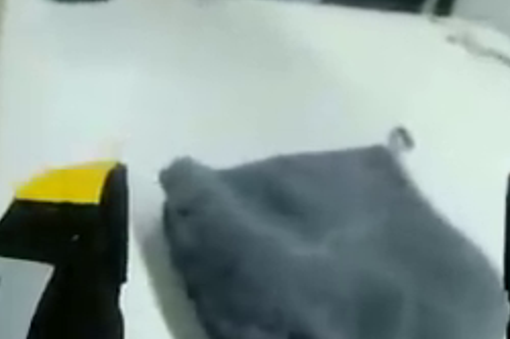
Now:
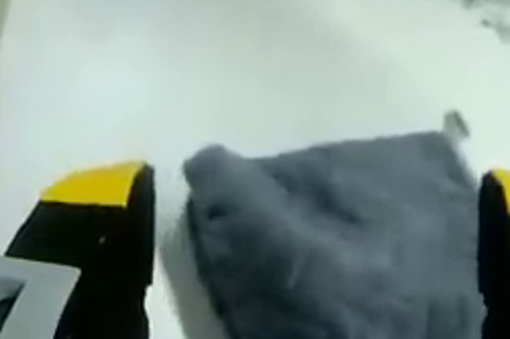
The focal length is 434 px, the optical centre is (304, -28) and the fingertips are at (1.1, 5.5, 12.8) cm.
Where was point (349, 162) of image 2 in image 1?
[303, 171]
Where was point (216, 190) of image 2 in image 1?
[187, 196]
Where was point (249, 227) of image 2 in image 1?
[215, 224]
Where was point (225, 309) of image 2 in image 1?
[195, 294]
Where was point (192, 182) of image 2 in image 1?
[167, 189]
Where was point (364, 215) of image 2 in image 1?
[313, 215]
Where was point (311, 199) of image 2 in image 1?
[268, 202]
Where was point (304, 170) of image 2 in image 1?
[264, 178]
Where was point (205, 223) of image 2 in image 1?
[177, 224]
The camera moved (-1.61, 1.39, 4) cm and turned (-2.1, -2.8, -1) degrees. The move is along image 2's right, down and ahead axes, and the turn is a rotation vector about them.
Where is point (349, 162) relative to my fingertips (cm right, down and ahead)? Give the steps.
Match in image 1: (303, 171)
Lens distortion: too large to triangulate
Depth by eye ≈ 22.2 cm
Right of the camera ≈ 2.5 cm
Down from the camera ≈ 10.4 cm
From the fingertips = (right, down, depth) - fingertips = (2.5, 10.4, 22.2) - (1.1, 5.5, 12.8) = (1.4, 4.9, 9.4) cm
Is that point where the fingertips would close? no
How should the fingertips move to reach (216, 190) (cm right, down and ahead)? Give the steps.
Match in image 1: (187, 196)
Lens distortion: too large to triangulate
Depth by eye ≈ 18.0 cm
Right of the camera ≈ -4.1 cm
Down from the camera ≈ 10.1 cm
From the fingertips = (right, down, depth) - fingertips = (-4.1, 10.1, 18.0) - (1.1, 5.5, 12.8) = (-5.2, 4.6, 5.2) cm
Is that point where the fingertips would close? no
